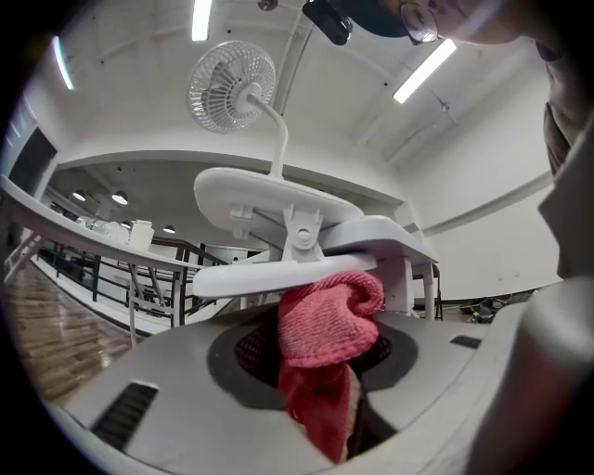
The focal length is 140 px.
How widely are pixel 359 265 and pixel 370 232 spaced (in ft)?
0.079

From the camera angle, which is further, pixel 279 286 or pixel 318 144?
pixel 318 144

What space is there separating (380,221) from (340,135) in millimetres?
3016

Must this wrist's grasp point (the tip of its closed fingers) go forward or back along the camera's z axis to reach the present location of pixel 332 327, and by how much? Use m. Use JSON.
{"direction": "back", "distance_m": 0.041}

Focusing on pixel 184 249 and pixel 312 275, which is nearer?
pixel 312 275

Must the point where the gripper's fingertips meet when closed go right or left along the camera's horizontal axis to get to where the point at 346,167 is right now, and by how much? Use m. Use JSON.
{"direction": "right", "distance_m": 0.608}

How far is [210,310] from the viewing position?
178.7cm

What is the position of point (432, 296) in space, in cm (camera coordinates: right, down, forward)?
(38.1, 20.2, 32.1)

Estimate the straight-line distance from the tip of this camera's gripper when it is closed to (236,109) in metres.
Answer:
0.261

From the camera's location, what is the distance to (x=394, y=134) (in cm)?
219.9

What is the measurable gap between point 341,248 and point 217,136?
2326mm

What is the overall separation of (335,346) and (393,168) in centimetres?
364.3

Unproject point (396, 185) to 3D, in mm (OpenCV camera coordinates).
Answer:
(1827, -963, 2563)

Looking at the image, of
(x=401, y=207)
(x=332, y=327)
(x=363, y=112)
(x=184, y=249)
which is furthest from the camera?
(x=401, y=207)

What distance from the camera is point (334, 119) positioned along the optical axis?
7.129ft

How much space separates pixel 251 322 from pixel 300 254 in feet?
0.171

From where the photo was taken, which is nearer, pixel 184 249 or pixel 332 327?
pixel 332 327

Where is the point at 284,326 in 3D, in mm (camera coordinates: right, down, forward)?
(-15, 57, 73)

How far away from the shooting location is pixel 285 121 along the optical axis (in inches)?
79.78

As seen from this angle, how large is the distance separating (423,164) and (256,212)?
3398 mm

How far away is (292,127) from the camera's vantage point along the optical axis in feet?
6.657

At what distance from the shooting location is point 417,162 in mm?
2310

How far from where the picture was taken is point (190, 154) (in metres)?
1.345

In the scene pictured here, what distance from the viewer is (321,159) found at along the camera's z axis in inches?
78.80

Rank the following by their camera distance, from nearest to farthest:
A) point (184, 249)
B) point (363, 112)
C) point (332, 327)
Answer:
point (332, 327) < point (184, 249) < point (363, 112)

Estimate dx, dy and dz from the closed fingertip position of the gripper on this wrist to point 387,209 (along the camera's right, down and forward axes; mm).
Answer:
(1950, -602, 3099)

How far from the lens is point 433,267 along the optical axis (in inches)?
44.84
